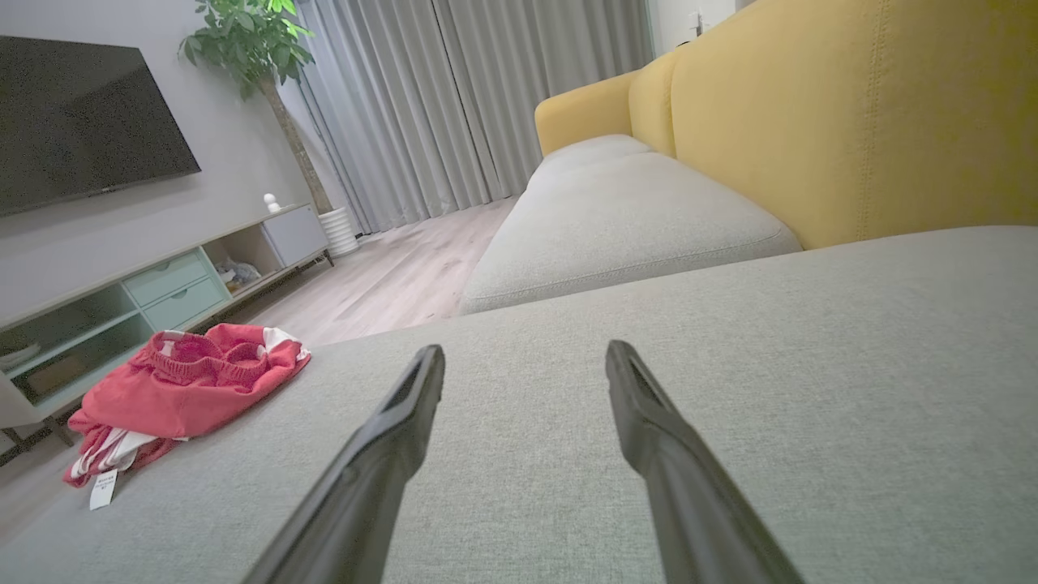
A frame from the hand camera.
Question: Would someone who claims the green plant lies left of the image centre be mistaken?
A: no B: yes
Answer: A

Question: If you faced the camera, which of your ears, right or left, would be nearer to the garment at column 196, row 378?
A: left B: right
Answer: B

